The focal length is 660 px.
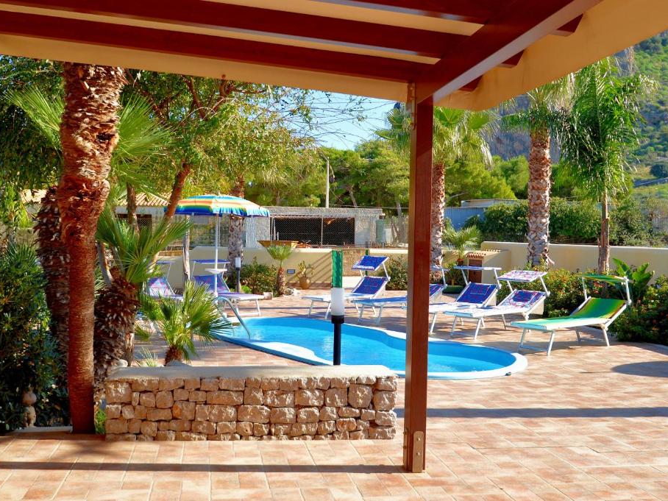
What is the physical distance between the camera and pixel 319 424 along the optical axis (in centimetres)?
549

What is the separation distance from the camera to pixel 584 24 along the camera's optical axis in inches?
145

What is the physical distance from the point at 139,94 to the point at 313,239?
19164mm

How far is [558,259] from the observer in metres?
18.1

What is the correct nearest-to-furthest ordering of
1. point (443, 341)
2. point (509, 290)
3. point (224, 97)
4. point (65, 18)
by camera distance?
point (65, 18), point (224, 97), point (443, 341), point (509, 290)

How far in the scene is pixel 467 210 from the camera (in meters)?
31.2

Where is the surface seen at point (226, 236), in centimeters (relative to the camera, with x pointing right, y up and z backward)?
(-380, 49, -2311)

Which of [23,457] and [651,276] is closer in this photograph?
[23,457]

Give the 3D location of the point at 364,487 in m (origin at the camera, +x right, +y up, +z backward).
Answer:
(0.20, -1.58, -4.39)

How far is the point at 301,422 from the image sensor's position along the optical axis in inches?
215

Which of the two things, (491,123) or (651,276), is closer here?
(651,276)

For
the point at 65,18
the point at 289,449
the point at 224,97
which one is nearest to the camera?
the point at 65,18

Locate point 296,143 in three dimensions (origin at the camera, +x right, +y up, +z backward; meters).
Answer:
(-0.62, 1.76, -10.76)

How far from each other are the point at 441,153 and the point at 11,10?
15066 mm

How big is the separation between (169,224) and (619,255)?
42.0 ft

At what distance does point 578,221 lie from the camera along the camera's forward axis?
2642 centimetres

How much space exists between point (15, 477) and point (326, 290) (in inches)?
609

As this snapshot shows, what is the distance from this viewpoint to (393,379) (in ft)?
18.2

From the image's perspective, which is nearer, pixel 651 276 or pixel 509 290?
pixel 651 276

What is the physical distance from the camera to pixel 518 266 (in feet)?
63.2

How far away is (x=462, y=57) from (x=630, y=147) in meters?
13.2

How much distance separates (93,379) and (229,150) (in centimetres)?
487

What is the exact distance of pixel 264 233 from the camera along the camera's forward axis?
24085mm
